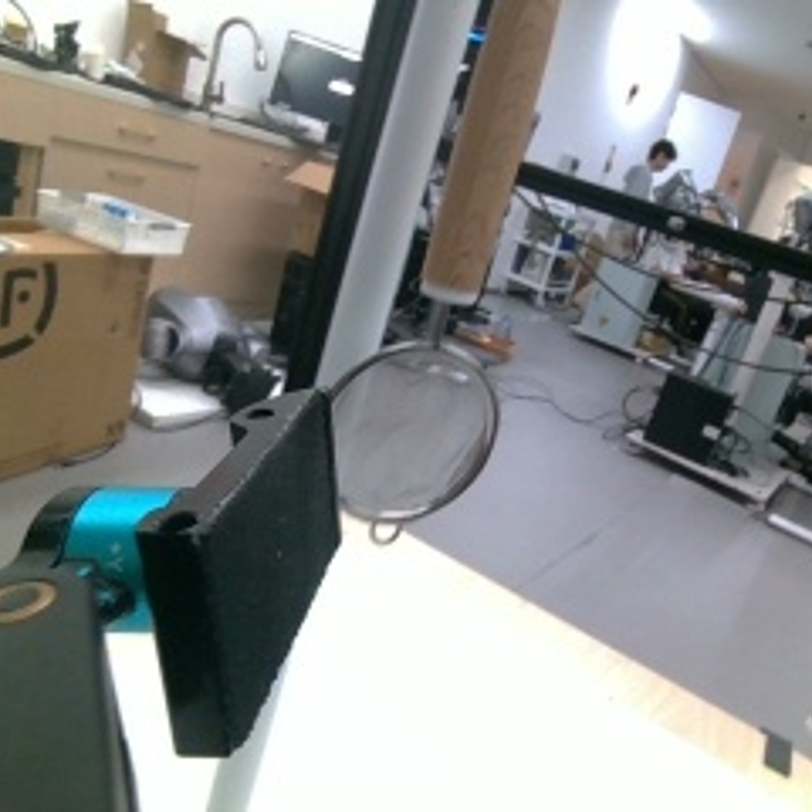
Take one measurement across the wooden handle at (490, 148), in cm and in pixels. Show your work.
Actual span: about 1.9 cm
Opposite edges: (456, 140), (522, 157)
Apparent span = sqrt((522 - 456)^2 + (157 - 140)^2) = 68 px
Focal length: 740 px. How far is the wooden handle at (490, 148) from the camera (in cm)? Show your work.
Depth = focal length * actual span / apparent span = 740 * 1.9 / 68 = 20.7 cm
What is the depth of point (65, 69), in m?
2.473
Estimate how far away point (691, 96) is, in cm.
477.1
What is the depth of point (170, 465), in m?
1.931
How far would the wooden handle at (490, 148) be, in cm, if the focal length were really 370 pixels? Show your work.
Depth = focal length * actual span / apparent span = 370 * 1.9 / 68 = 10.3 cm
